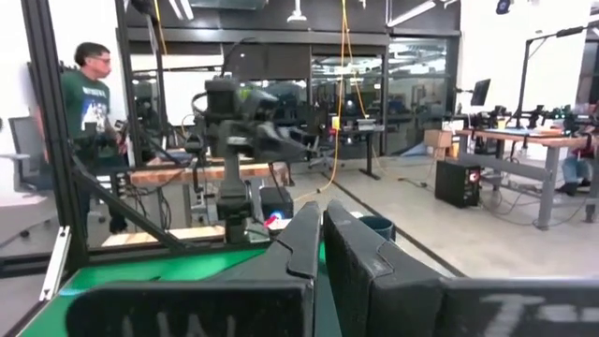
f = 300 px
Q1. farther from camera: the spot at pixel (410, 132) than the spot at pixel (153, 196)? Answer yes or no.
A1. yes

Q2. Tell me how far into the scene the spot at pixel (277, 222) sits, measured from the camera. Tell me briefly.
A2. 0.87 m from the camera.

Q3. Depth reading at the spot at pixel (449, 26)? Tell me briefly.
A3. About 4.73 m from the camera.

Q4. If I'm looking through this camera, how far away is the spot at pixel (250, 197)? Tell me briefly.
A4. Maybe 0.76 m.

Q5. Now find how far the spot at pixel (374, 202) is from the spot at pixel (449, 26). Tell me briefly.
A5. Roughly 3.29 m.

